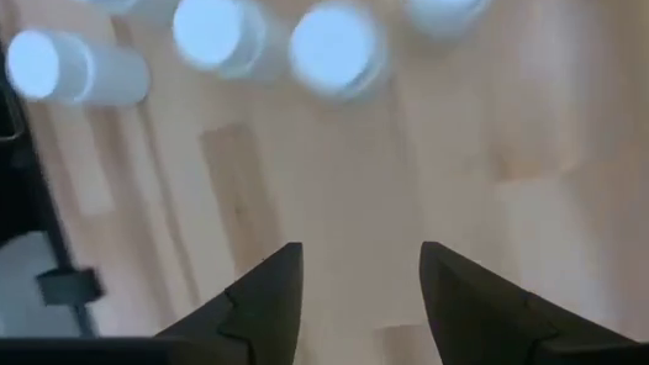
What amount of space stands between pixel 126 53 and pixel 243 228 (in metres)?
0.137

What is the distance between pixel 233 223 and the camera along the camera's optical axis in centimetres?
27.6

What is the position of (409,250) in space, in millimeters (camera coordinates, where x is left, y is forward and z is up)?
(-53, 249, -43)

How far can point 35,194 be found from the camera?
0.318 metres

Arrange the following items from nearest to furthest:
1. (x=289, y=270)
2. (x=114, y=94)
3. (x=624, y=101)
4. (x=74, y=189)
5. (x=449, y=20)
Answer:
(x=289, y=270)
(x=449, y=20)
(x=624, y=101)
(x=114, y=94)
(x=74, y=189)

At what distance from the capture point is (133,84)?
0.261 m

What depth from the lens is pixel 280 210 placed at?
0.266 metres

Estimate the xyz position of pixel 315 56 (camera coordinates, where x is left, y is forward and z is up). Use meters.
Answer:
(0.004, 0.173, 0.055)

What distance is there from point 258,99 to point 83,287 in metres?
0.207

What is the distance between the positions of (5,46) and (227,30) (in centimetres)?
23.5

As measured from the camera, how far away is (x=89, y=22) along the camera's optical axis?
0.280 m

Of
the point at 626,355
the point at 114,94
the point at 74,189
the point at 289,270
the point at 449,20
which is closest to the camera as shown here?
the point at 626,355

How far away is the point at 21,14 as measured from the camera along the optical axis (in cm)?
29.4

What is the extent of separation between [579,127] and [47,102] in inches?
14.15

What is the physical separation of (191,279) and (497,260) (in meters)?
0.210

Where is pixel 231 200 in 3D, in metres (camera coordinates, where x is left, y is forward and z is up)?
(0.064, 0.274, -0.012)

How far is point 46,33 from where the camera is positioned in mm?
210

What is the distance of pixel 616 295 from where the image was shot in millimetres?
225

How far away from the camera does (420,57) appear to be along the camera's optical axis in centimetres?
22.9

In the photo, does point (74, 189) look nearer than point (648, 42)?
No

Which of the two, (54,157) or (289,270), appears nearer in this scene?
(289,270)

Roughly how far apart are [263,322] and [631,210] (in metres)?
0.234

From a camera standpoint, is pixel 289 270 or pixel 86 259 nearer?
pixel 289 270
